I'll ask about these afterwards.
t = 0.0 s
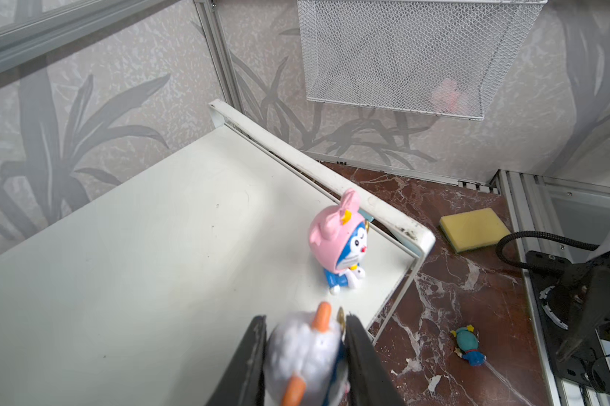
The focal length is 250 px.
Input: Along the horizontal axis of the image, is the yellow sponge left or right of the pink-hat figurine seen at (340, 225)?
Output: right
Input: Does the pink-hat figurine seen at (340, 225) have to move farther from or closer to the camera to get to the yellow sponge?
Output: farther
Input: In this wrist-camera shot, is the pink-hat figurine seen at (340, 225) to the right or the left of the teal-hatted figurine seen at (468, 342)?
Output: left
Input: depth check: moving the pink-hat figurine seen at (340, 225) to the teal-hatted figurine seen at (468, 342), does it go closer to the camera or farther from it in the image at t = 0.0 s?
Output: farther
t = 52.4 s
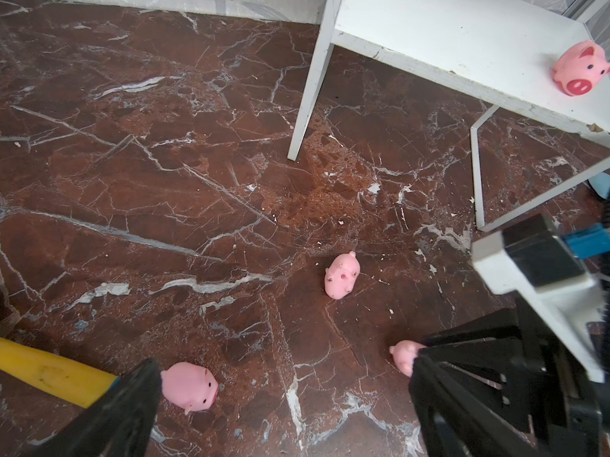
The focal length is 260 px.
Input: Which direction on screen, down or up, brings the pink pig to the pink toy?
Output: down
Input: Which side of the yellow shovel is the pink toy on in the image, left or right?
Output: right
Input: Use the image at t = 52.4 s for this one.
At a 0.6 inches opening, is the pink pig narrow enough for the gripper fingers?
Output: nope
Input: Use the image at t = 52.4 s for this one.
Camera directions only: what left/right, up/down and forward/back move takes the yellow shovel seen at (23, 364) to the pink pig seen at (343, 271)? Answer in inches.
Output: 10.5 inches to the right, then 2.2 inches up, then 2.7 inches forward
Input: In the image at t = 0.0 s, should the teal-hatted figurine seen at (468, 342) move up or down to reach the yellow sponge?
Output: up
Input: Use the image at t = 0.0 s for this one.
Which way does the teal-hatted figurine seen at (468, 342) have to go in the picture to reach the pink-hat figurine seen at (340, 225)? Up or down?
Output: up
